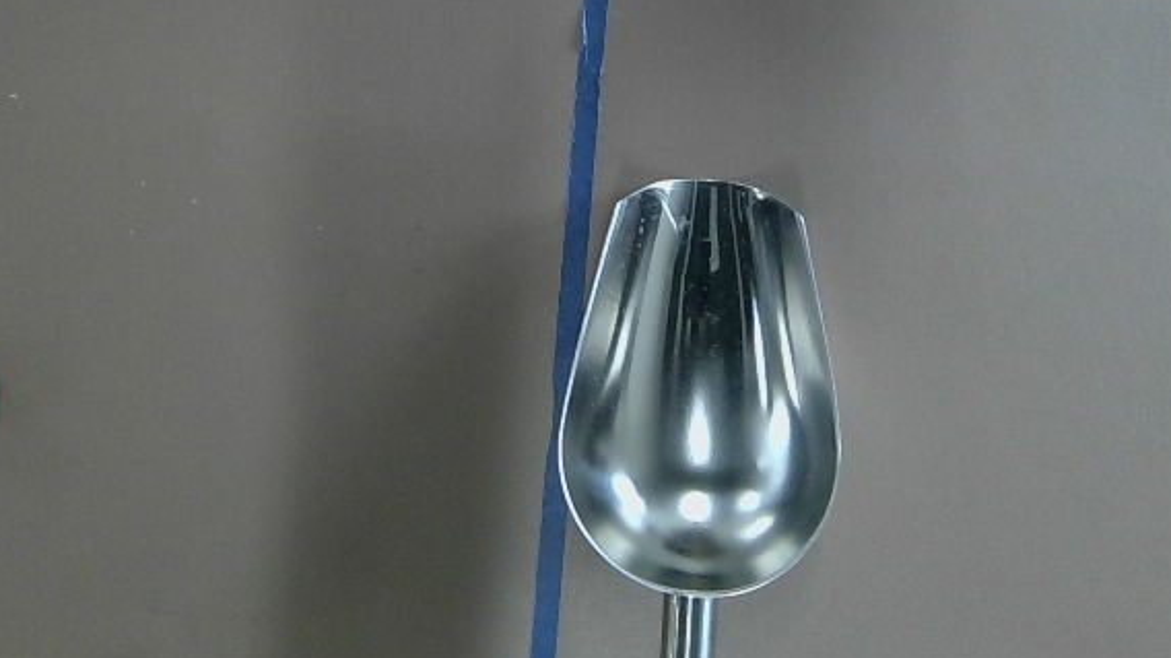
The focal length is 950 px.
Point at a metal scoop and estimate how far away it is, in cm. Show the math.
Position in the image: (697, 386)
Endpoints: (559, 441), (838, 441)
Apparent span = 838 − 559 = 279 px
Physical span ≈ 10.2 cm
Distance from the camera = focal length × physical span ÷ apparent span = 950 × 10.2 ÷ 279 = 34.7 cm
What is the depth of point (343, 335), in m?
0.38
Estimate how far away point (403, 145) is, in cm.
38.4
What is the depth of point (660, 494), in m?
0.35
